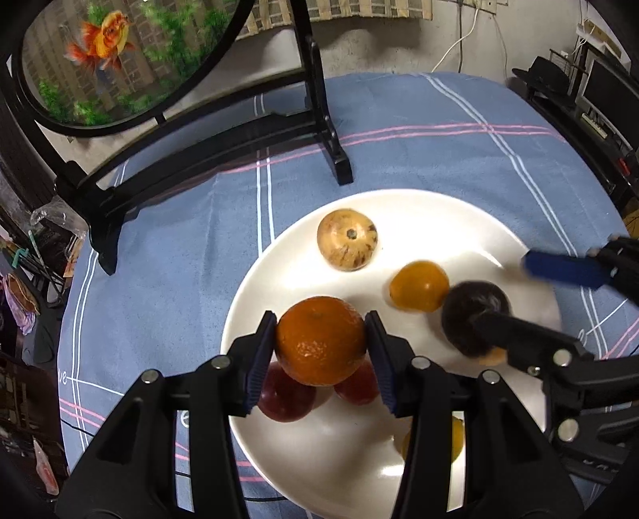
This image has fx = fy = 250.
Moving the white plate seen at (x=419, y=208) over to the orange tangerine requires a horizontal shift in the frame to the left.
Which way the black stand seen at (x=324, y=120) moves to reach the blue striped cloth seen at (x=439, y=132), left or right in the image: right.
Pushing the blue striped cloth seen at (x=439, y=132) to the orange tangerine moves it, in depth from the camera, closer
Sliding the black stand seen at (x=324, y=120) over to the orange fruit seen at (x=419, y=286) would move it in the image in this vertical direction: down.
